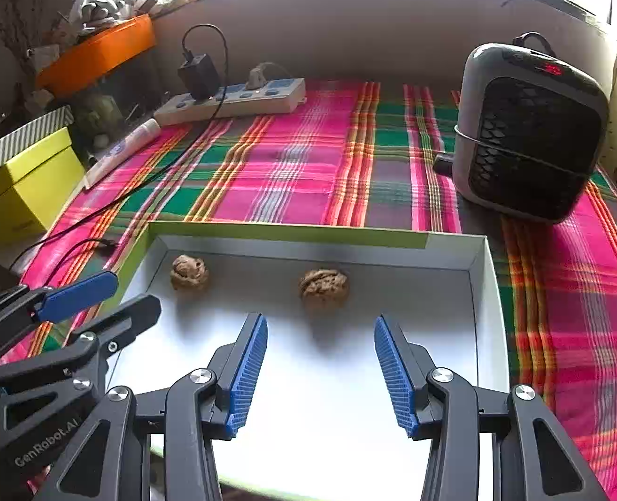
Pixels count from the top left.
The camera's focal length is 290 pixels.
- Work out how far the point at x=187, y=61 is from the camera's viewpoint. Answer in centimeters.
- around 33.7 centimeters
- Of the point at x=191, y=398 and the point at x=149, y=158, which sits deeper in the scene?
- the point at x=149, y=158
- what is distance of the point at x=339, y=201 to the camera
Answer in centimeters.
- around 23.3 centimeters
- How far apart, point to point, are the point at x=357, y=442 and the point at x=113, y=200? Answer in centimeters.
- around 35.7 centimeters
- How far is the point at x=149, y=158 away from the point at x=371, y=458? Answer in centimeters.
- around 41.1 centimeters
